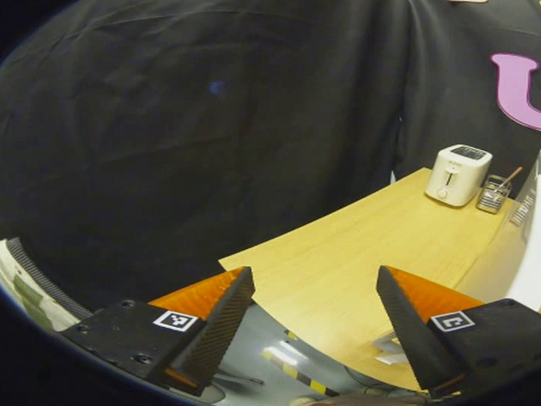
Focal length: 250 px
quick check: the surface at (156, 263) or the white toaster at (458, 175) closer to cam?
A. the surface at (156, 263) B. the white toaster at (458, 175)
B
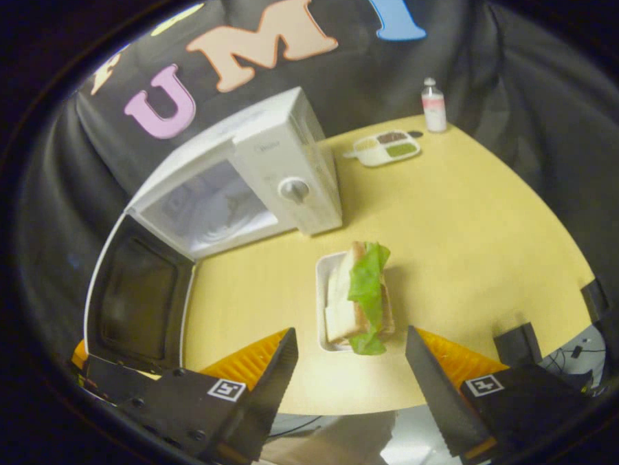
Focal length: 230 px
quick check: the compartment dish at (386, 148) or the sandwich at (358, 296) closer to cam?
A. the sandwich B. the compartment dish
A
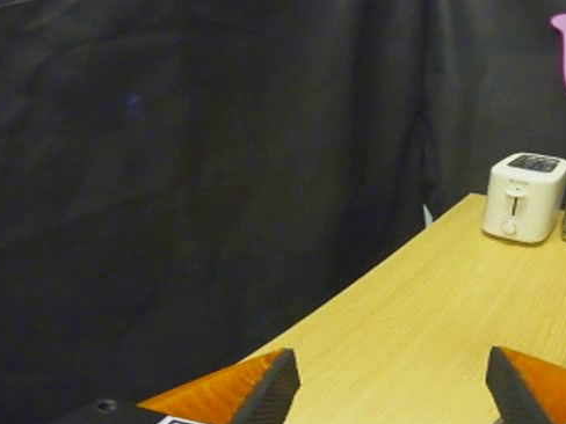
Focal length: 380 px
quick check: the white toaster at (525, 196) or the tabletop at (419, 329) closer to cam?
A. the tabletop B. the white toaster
A
